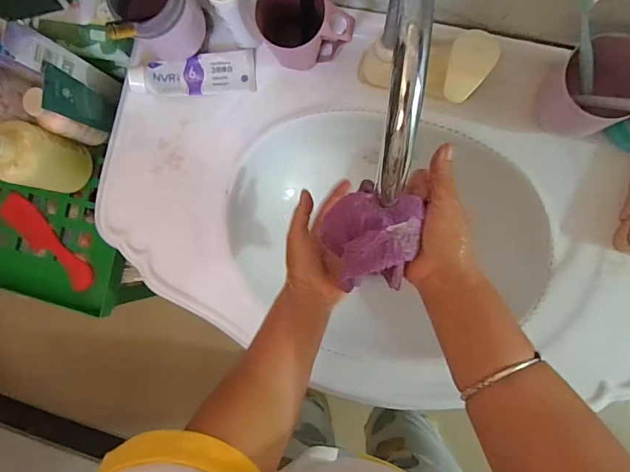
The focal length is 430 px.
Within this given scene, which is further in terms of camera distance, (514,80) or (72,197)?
(72,197)

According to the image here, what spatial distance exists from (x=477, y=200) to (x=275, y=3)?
33.8cm

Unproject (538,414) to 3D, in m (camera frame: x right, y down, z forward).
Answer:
(0.164, 0.132, 0.328)

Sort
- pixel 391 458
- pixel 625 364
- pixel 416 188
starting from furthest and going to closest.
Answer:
1. pixel 391 458
2. pixel 625 364
3. pixel 416 188

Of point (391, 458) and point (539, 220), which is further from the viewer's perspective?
point (391, 458)

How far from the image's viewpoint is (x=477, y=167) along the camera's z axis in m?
0.548

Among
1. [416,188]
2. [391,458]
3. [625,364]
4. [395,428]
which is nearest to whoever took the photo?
[416,188]

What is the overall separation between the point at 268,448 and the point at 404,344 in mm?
283

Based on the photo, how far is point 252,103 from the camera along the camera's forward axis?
22.25 inches

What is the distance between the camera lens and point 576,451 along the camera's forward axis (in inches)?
12.35

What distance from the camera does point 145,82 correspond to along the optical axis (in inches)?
21.72

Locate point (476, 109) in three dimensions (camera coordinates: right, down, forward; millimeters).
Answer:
(211, -167, 578)

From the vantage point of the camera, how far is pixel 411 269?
0.385m

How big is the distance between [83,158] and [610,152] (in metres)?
0.736

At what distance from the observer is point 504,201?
1.790 ft

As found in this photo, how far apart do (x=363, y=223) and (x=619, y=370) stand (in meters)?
0.385

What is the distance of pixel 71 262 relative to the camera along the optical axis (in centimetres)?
68.8

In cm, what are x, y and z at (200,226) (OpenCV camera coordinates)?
(-15.9, -1.4, 57.6)

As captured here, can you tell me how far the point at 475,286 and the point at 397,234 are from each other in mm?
77

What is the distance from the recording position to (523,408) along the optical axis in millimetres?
333

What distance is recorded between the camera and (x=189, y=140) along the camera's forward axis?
572 millimetres

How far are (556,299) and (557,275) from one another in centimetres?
2.9
